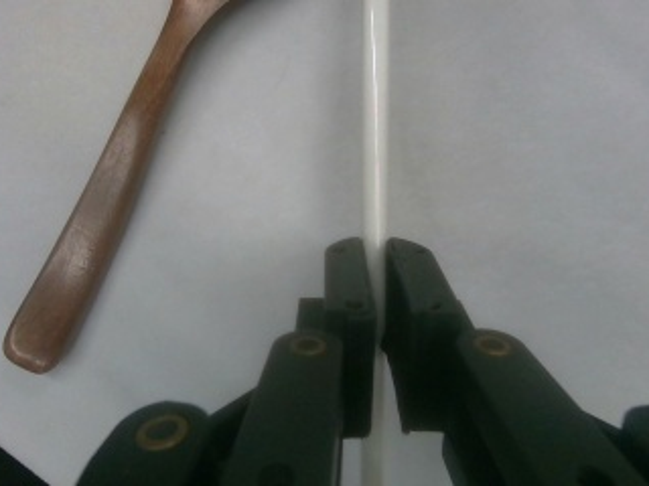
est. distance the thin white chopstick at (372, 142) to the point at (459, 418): 8 cm
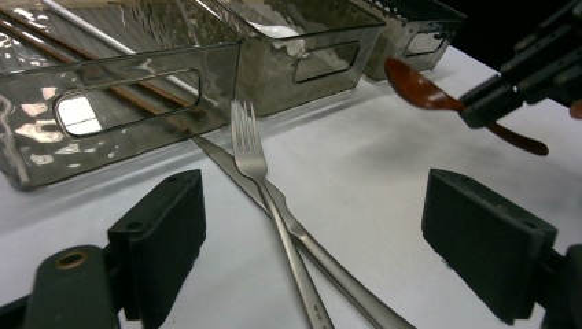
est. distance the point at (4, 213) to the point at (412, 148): 31 cm
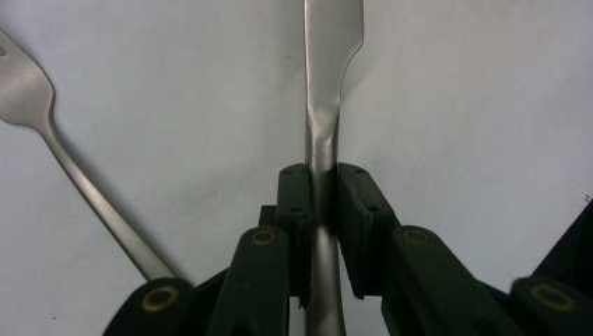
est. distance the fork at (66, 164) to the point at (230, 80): 7 cm
